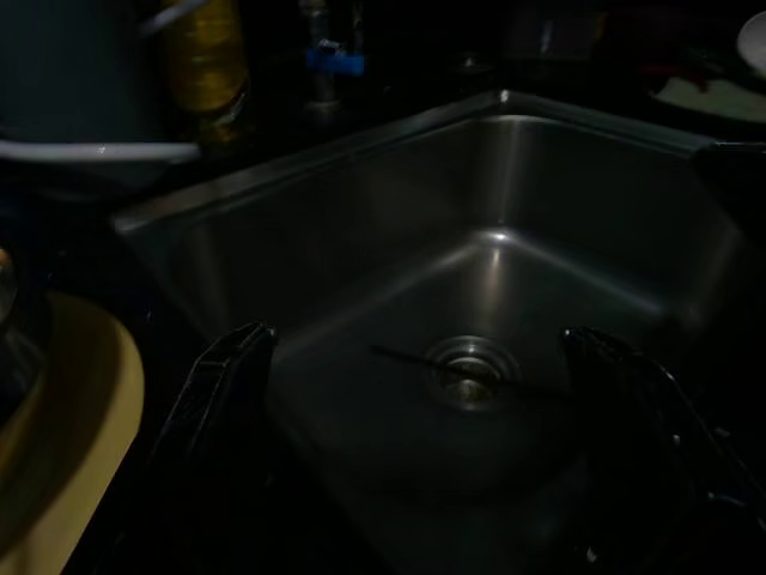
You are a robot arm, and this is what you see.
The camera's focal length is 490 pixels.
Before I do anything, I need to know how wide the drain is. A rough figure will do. approximately 4 inches
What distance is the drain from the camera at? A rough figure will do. approximately 21 inches
